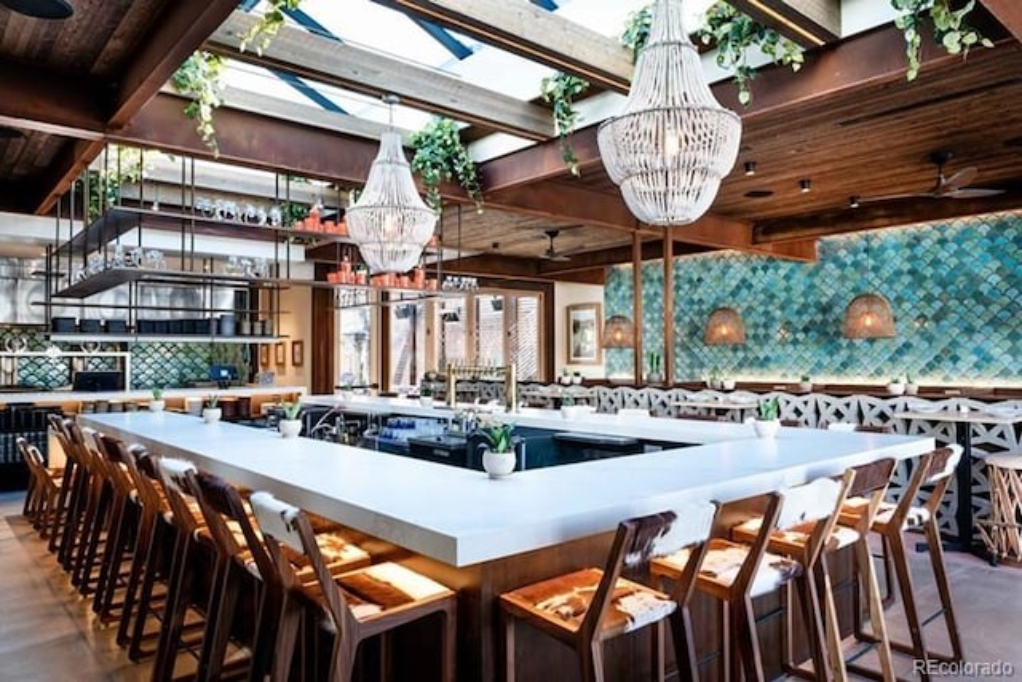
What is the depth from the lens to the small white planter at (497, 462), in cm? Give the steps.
Opposite edges: (482, 463), (516, 463)
True size across the line of sight ≈ 11.5 cm
Size in the image = 516 - 482 = 34 px
Focal length ≈ 690 px
Distance from the camera = focal length × true size / size in the image = 690 × 11.5 / 34 = 233.4 cm
